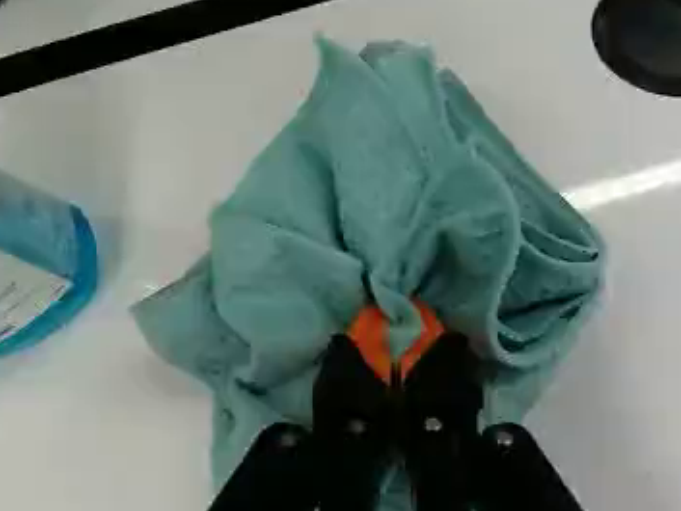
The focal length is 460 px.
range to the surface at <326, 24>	11.3 inches.
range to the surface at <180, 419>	8.8 inches.
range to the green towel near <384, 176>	6.0 inches.
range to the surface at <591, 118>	9.1 inches.
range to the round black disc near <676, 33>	9.2 inches.
